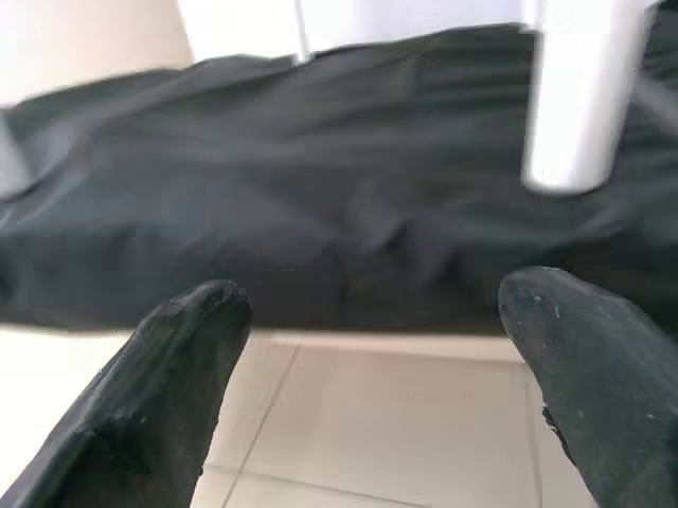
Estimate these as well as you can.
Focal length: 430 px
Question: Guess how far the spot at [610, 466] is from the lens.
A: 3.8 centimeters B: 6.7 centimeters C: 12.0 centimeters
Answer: B

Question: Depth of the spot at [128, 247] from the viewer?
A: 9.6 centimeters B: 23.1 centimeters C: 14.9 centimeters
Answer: B

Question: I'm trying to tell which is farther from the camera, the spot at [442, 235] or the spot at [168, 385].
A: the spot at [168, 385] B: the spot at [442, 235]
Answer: B

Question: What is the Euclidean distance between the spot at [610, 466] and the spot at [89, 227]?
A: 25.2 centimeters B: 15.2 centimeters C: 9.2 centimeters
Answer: A

